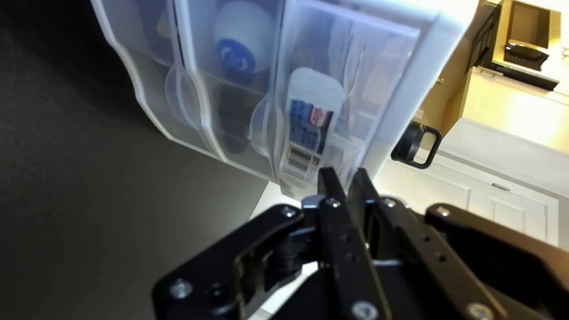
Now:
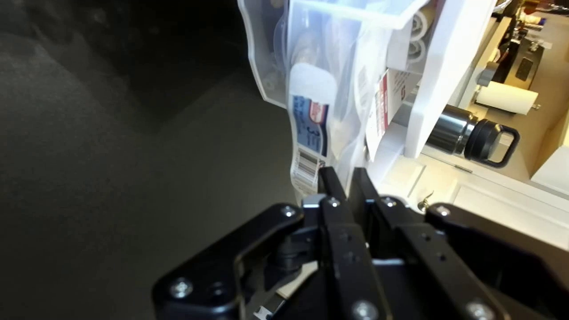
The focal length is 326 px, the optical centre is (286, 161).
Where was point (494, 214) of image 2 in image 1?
[407, 181]
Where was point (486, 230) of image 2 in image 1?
on the gripper
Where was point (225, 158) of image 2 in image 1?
[117, 220]
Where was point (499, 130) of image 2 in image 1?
[423, 131]
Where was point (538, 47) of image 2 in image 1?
hidden
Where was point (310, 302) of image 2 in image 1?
on the gripper
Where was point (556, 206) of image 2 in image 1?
[456, 170]
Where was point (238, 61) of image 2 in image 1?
[116, 100]
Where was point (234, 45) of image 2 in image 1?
[107, 80]
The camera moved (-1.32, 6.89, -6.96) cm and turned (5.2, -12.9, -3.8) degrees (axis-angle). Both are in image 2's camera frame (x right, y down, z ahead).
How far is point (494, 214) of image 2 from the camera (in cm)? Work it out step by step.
Match in image 1: (407, 181)
Lens distortion: small
Corrected for the turn = (407, 181) rotated by (-5.2, 12.9, 3.8) degrees = (499, 227)
Parallax in y = 227 - 214 = 13 px
Pixels from centre = 227 - 161 = 66 px
Depth = (focal length * move down - pixels from centre * move ahead) / parallax = (326 * 6.89 - 66 * (-6.96)) / 13 = (2246.14 - (-459.36)) / 13 = 2705.5 / 13 = 208.1 cm
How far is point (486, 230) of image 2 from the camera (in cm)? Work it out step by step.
Match in image 1: it moves with the camera, so can't triangulate
Depth by eye: about 10.9 cm
